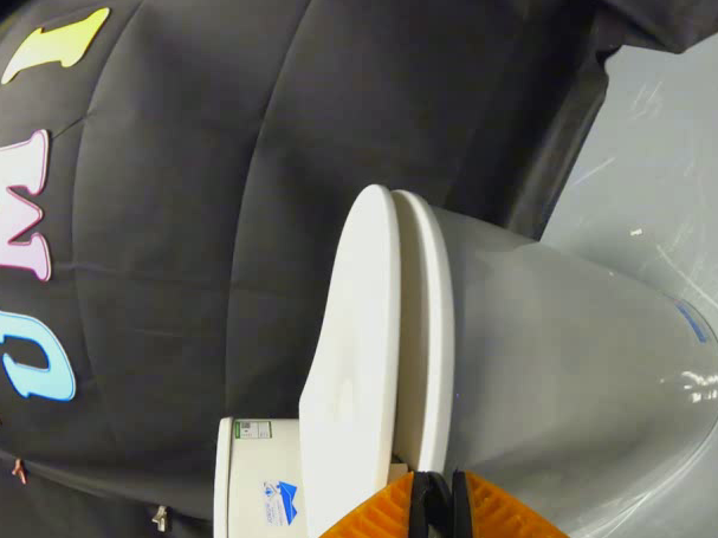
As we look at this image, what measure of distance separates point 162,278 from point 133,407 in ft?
1.471

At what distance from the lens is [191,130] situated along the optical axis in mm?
613

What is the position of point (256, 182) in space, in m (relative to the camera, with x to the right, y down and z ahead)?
(-0.190, -0.181, 0.674)

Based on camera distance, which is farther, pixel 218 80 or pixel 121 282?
pixel 121 282

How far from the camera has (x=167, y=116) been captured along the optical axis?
59.3 centimetres

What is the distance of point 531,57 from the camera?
0.606 meters

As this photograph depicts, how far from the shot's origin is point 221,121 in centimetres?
61.5

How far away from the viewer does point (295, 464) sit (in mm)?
515

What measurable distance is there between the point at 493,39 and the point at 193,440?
1297 mm

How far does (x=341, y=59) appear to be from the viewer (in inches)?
23.16

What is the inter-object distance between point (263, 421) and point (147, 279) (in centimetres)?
40.8

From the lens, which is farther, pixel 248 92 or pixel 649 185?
pixel 248 92

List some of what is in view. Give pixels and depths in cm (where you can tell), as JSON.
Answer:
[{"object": "seat", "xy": [426, 344]}, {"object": "black cloth wall", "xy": [204, 179], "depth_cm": 65.8}, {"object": "cistern", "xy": [257, 498], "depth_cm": 45.0}, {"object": "white toilet", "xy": [582, 380]}]

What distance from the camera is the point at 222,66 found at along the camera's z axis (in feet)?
1.855

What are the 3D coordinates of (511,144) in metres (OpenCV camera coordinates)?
(0.284, -0.292, 0.690)

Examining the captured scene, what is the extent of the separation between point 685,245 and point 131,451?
1416mm

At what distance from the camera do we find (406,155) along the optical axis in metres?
0.685

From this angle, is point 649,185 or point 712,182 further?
point 649,185
